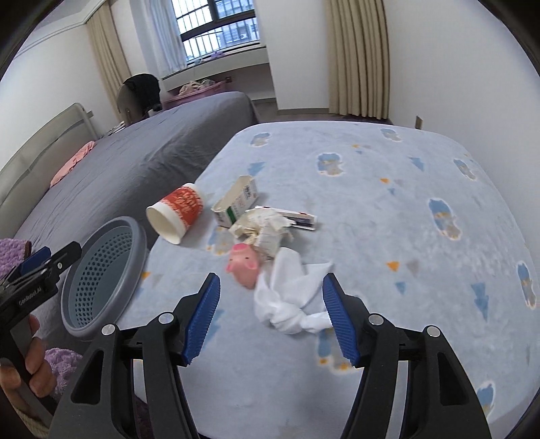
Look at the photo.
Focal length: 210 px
Query: Which direction, left or right, in the image should the flat packet @ (300, 217) be carried to place it onto the red paper cup @ (177, 211)? Format: JSON
Result: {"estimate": "left"}
Query: If this photo were rotated 90 degrees counterclockwise, would the grey perforated basket @ (135, 243) end up nearer the bottom or top? Format: JSON
Result: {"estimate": "bottom"}
Query: Which side of the photo, top or bottom, should a crop start from so that the red paper cup @ (177, 211) disappears before the white tissue @ (292, 300)? Format: JSON
Result: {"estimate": "top"}
